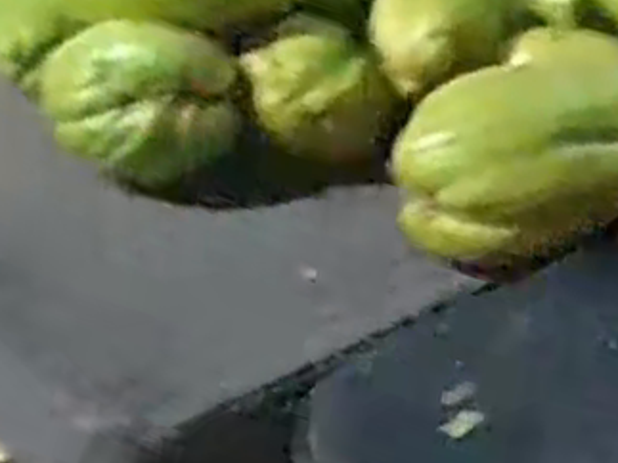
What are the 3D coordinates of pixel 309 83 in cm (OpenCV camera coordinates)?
(0.1, -7.6, 70.6)

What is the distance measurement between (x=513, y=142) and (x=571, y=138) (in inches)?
1.15

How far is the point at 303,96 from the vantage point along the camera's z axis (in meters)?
0.70

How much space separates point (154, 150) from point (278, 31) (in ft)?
0.28

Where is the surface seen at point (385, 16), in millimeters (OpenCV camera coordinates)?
(39, -108, 691)

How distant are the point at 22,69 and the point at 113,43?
155mm

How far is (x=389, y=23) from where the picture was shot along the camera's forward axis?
689mm

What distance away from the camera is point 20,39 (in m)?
0.80

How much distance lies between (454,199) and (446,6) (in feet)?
0.42

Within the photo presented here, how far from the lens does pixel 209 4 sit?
68.7cm

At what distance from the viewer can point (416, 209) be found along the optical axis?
0.63m

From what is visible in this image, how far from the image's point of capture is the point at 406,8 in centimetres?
69.3

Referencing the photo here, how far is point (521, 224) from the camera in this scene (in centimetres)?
61.8

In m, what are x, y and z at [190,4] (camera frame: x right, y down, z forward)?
(-0.057, -0.111, 0.689)

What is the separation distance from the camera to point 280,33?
0.70 meters

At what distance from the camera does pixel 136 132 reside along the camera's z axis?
2.234ft
